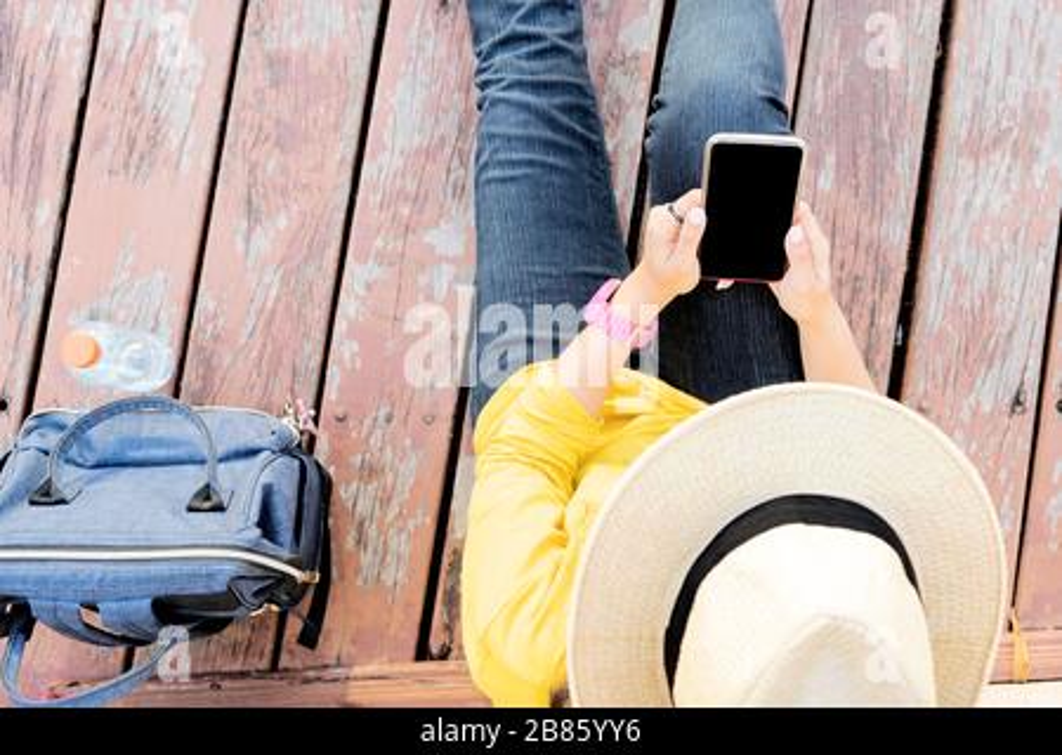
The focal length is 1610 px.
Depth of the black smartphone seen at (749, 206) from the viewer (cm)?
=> ~157.5 cm
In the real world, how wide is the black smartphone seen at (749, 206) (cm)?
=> ~8.6 cm
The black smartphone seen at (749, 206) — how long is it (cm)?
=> ~14.2 cm
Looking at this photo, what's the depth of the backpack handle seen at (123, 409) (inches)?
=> ~65.6 in
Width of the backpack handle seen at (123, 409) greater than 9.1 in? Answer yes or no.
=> no
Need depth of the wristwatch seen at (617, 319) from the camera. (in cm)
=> ~165.5 cm
